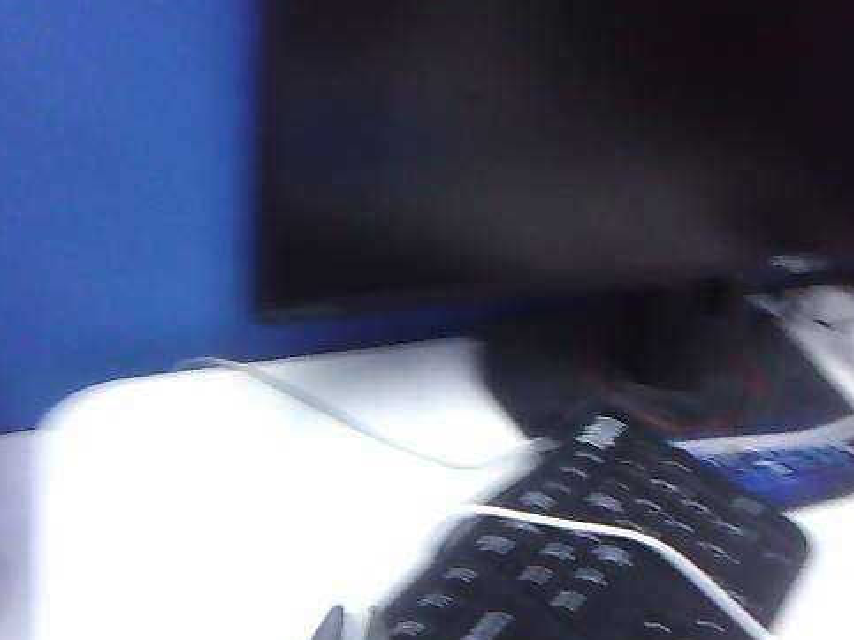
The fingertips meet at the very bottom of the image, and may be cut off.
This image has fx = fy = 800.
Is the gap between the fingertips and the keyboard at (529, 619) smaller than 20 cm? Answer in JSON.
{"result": false}
